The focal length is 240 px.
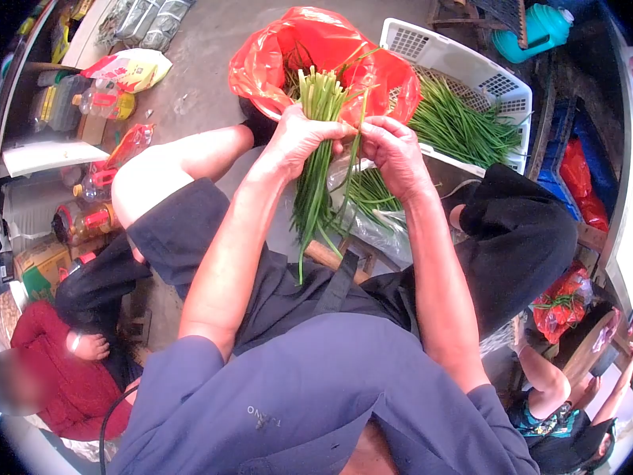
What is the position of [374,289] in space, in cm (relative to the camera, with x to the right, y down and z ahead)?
(9.4, 8.5, 38.2)

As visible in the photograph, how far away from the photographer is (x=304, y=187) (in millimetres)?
369

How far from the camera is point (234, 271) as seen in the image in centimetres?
27.8

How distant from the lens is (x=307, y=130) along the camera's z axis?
0.266 m

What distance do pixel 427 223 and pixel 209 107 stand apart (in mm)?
686

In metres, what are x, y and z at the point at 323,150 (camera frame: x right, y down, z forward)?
(0.010, -0.120, 0.321)

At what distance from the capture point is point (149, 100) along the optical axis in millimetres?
607

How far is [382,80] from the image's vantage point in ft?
1.386

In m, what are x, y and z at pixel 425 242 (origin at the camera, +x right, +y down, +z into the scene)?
(0.146, 0.006, 0.303)

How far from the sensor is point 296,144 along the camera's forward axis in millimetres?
267

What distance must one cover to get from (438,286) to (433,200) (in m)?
0.113

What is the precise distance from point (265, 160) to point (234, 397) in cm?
24.7

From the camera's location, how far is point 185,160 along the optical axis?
33.1cm

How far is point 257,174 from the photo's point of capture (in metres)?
0.268

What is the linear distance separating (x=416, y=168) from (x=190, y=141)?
366 millimetres

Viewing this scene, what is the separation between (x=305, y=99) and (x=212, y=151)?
0.213m

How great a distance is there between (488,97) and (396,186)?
635 mm

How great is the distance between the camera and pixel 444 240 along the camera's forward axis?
288mm
